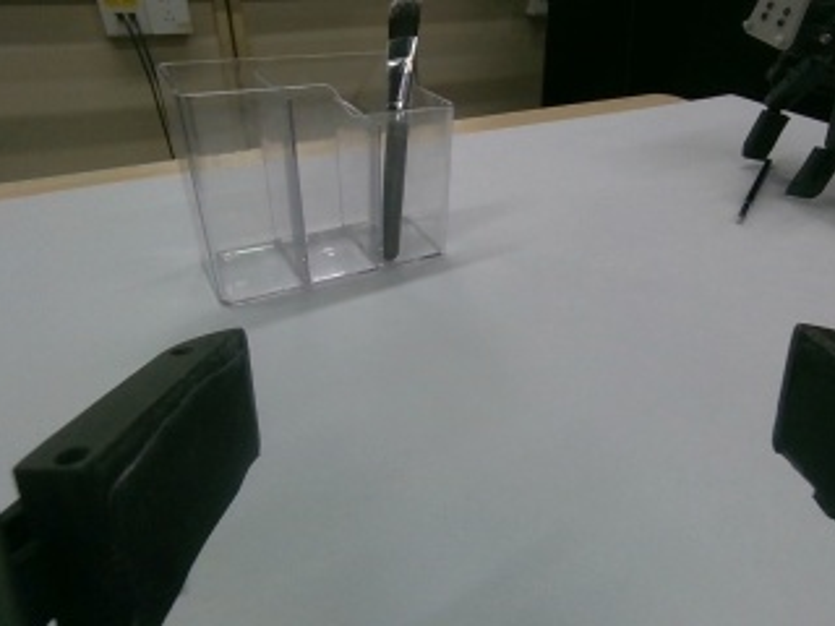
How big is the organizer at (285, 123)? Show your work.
Physical size: about 12.7 cm
Opposite edges: (187, 186), (451, 134)
Apparent size = sqrt((451 - 187)^2 + (186 - 134)^2) = 269 px
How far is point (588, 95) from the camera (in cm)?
151.3
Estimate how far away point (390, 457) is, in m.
0.204
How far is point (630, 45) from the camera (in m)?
1.481
